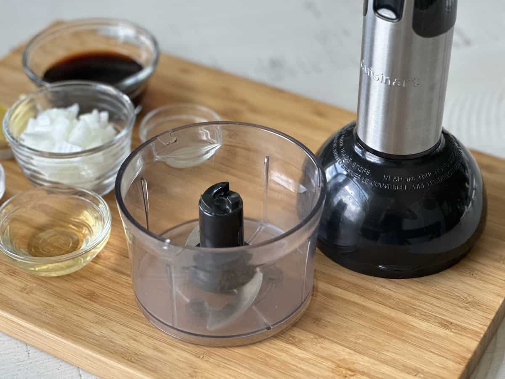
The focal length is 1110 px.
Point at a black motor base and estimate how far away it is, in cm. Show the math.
Pixel: (399, 207)
Edges: (325, 204), (485, 212)
Span in pixels = sqrt((485 - 325)^2 + (212 - 204)^2) = 160 px
True span ≈ 9.1 cm
Depth = focal length * true span / span in pixels = 1110 * 9.1 / 160 = 63.1 cm
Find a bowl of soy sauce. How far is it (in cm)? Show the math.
Pixel: (94, 54)
Edges: (23, 52), (158, 57)
Span in pixels = sqrt((158 - 23)^2 + (57 - 52)^2) = 135 px
True span ≈ 10.2 cm
Depth = focal length * true span / span in pixels = 1110 * 10.2 / 135 = 83.9 cm
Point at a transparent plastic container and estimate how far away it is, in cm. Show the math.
Pixel: (221, 273)
Edges: (217, 123), (226, 344)
Span in pixels = sqrt((226 - 217)^2 + (344 - 123)^2) = 221 px
True span ≈ 12.5 cm
Depth = focal length * true span / span in pixels = 1110 * 12.5 / 221 = 62.8 cm
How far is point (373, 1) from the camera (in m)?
0.575
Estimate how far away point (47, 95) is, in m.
0.769
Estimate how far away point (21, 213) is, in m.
0.692
